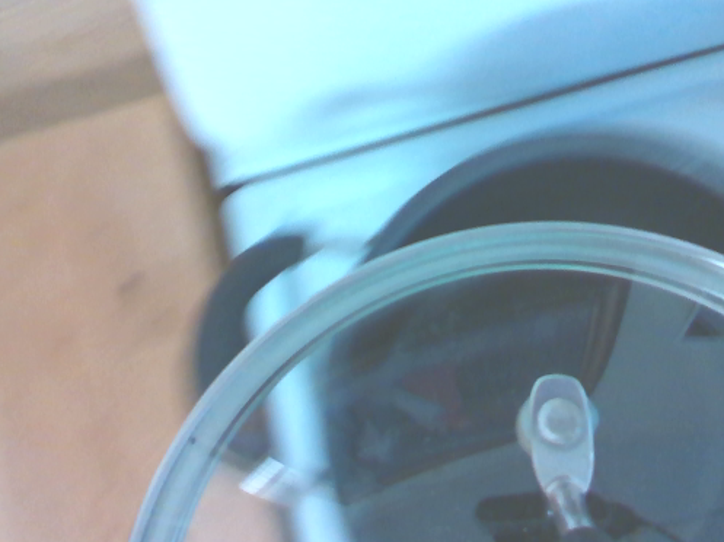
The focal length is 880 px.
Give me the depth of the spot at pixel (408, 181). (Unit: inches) Roughly 15.2 inches from the viewpoint.
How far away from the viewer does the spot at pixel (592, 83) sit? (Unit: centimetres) It's 39.1 centimetres away.
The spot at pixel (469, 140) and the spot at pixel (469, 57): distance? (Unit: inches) I get 1.8 inches.
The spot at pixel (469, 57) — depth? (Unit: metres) Close to 0.354 metres.
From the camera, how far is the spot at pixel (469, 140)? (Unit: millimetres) It's roughly 388 millimetres from the lens.
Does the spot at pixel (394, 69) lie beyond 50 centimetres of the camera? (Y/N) N
